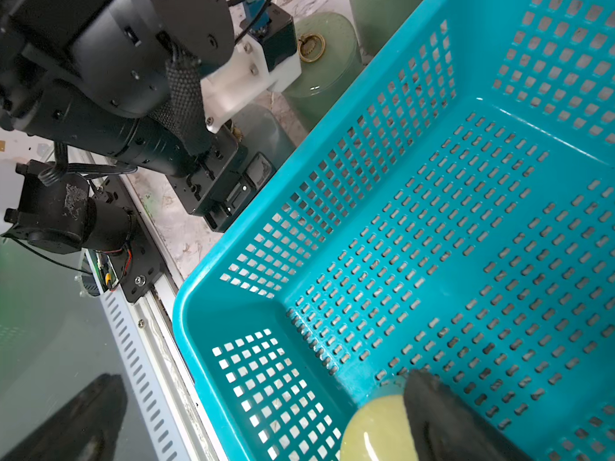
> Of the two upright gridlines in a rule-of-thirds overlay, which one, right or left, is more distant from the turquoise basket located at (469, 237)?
left
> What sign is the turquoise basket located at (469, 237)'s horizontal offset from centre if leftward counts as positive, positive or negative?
negative
